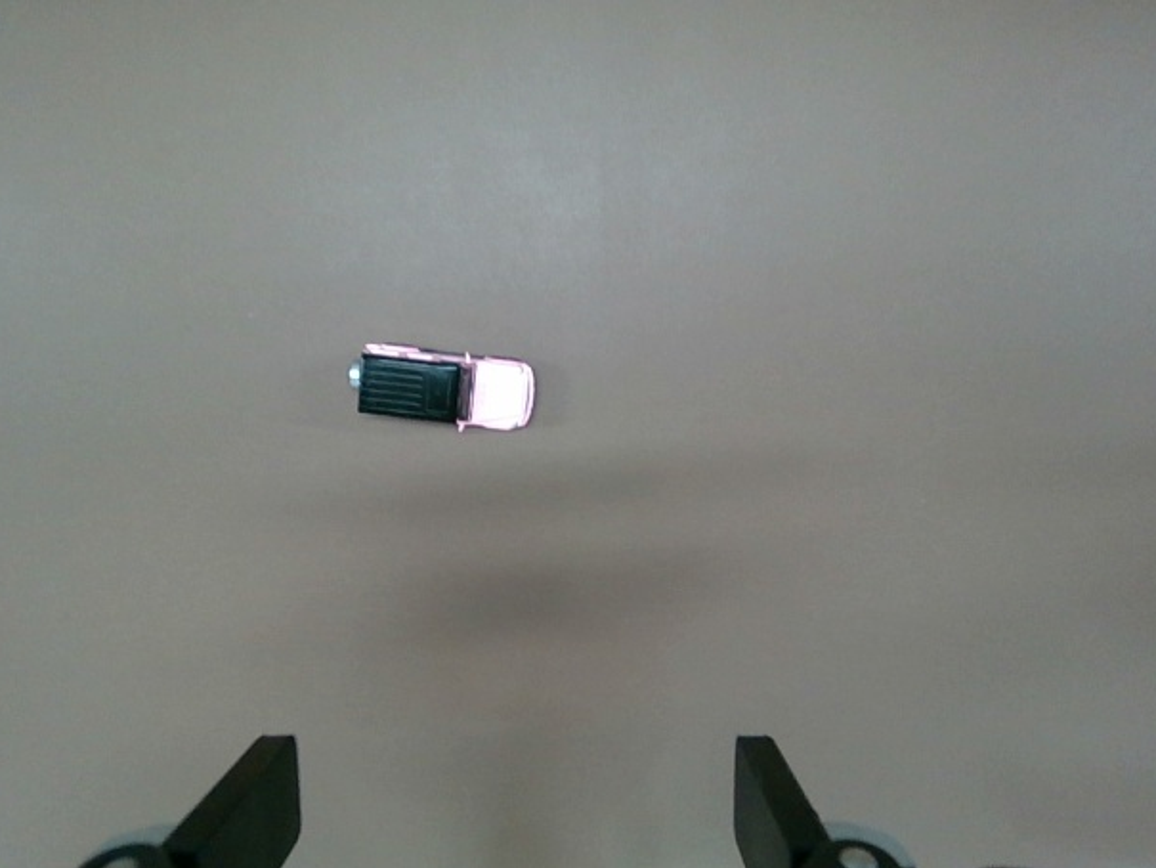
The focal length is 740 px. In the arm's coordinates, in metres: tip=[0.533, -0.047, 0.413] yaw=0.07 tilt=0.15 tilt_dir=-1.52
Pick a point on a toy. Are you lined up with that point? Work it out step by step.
Toy: at (446, 390)
Where the gripper would land: (553, 419)
Error right in the image: about -0.074 m
Error up in the image: about 0.029 m
Image right, in the arm's axes = (cos(yaw), sin(yaw)) = (cos(0.07), sin(0.07)) = (0.998, 0.070)
Image up, in the arm's axes = (-sin(yaw), cos(yaw)) = (-0.070, 0.998)
Move = error right * image right + error up * image up = -0.074 * (0.998, 0.070) + 0.029 * (-0.070, 0.998) = (-0.076, 0.024) m
New position = tip + move = (0.533, -0.047) + (-0.076, 0.024) = (0.457, -0.023) m
Length of the move = sqrt((-0.076)^2 + 0.024^2) = 0.080 m
Lined up (within 0.02 m)? 0.080 >= 0.02, so no
